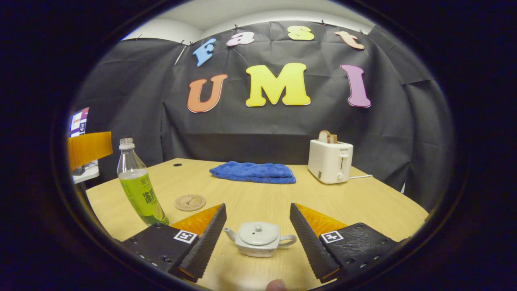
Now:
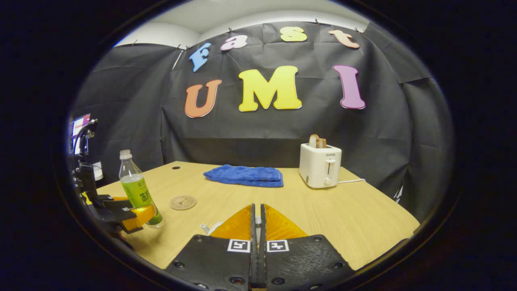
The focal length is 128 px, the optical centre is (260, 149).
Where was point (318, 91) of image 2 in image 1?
[326, 89]
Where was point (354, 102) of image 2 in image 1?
[360, 100]
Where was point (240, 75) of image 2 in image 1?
[247, 70]
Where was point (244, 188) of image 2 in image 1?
[255, 185]
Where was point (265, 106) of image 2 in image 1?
[274, 102]
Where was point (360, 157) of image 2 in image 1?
[365, 155]
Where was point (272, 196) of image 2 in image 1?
[287, 193]
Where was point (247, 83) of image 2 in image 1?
[255, 78]
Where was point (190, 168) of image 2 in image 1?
[193, 165]
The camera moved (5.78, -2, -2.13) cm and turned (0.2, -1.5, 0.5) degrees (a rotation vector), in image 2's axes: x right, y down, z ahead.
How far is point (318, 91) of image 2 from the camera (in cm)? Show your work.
In image 1: (326, 89)
Lens distortion: too large to triangulate
Depth ≈ 55.7 cm
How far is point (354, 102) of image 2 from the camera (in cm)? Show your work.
In image 1: (360, 100)
Lens distortion: too large to triangulate
Depth ≈ 48.2 cm
